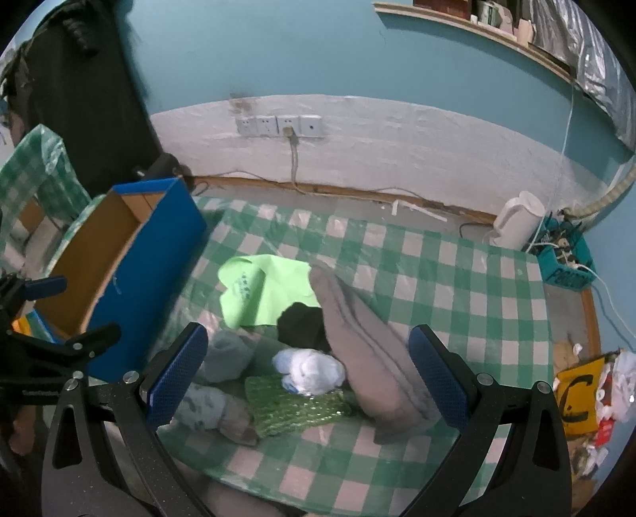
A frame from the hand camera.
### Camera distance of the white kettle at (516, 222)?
It's roughly 60.2 cm from the lens.

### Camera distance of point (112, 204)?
It's roughly 38.3 cm from the lens.

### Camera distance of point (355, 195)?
It's roughly 95.8 cm from the lens.

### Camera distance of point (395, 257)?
It's roughly 34.5 cm from the lens.

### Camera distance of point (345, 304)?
It's roughly 22.1 cm from the lens.

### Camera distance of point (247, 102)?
It's roughly 74.4 cm from the lens.

